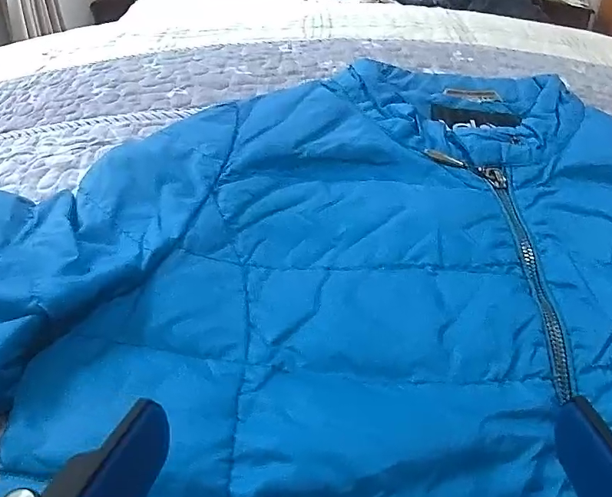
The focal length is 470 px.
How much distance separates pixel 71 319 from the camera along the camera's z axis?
0.608 feet

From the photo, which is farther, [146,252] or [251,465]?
[146,252]

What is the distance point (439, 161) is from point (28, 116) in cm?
37.8

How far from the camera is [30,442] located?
0.149 meters

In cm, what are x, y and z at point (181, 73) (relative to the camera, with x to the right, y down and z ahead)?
(-12.2, -16.7, 42.1)

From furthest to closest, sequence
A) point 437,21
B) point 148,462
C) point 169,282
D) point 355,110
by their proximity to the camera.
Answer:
1. point 437,21
2. point 355,110
3. point 169,282
4. point 148,462

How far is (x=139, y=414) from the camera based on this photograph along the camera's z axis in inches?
3.93

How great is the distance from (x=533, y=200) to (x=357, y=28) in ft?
1.132

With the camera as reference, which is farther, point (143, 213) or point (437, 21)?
point (437, 21)

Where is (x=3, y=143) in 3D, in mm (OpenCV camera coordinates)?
(-277, -98, 357)

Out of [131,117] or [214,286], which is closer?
[214,286]

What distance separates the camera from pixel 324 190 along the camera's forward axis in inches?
10.36

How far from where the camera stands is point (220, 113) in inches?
12.32

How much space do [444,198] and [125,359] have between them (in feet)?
0.597

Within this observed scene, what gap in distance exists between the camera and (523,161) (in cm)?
27.7

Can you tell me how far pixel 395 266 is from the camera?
221 millimetres

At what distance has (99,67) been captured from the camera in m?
0.457

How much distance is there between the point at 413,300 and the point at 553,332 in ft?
0.213

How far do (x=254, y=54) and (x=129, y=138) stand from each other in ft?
0.555

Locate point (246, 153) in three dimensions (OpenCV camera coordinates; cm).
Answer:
(-3.6, -5.7, 27.8)

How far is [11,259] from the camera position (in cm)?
19.8

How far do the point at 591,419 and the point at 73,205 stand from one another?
265 millimetres

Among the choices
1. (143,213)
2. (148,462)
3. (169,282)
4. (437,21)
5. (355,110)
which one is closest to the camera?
(148,462)
